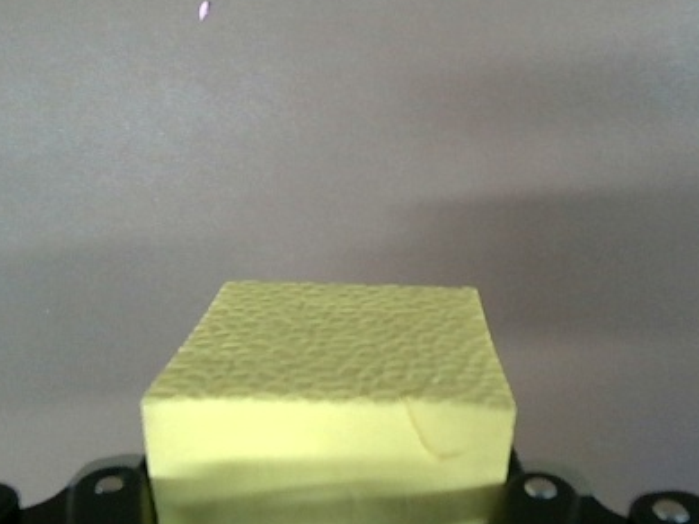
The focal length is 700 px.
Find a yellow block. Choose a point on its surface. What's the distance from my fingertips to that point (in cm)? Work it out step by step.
Where the fingertips would meet: pixel (342, 444), depth ~ 16.4 cm
Yellow block: pixel (327, 420), depth ~ 10.5 cm
Forward = object depth - fingertip depth = 10.5 - 16.4 = -5.9 cm
Right of the fingertips ~ 0.1 cm
Down from the fingertips ~ -2.6 cm
Distance = sqrt(forward**2 + right**2 + down**2) = sqrt((-5.9)**2 + 0.1**2 + (-2.6)**2) = 6.4 cm
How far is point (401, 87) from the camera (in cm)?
32.7
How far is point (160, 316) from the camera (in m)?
0.34
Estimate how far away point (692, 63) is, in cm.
32.6
